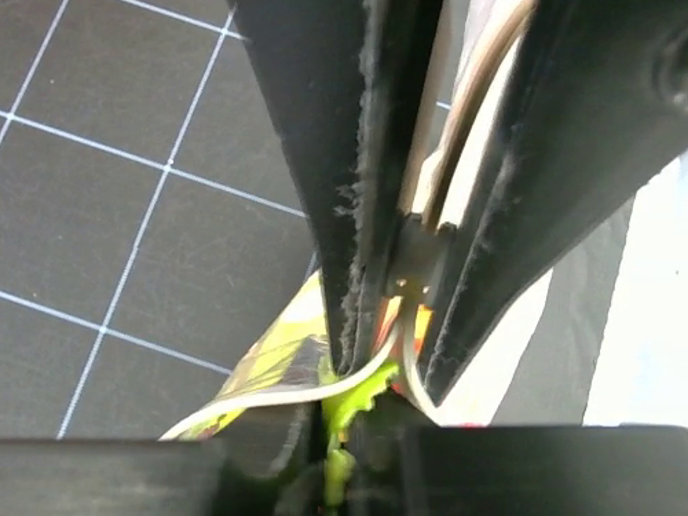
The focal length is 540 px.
[request] How much farther than the surface at (376, 124) is the surface at (98, 245) from the camera? Reply in plain English.
[reply] Approximately 27.7 cm.
[request] Is the surface at (318, 68) in front of the surface at (194, 409), as seen from the camera?
[reply] Yes.
[request] Estimate the true distance between the surface at (98, 245) and the surface at (318, 68). Reply in plain English.
[reply] Estimated: 32.0 cm.
[request] Distance between the surface at (194, 409) and the surface at (376, 124) please
Reply in plain English.
[reply] Best guess: 29.5 cm.
[request] How far into the scene is the surface at (36, 187), counting from the camera? Reply in plain English.
[reply] Maybe 34.1 cm.
[request] What depth does the camera see the surface at (278, 447) at? Reply in plain English.
[reply] It's roughly 7.4 cm from the lens.
[request] What's the depth to the surface at (142, 13)? Reply in plain English.
[reply] The depth is 36.9 cm.
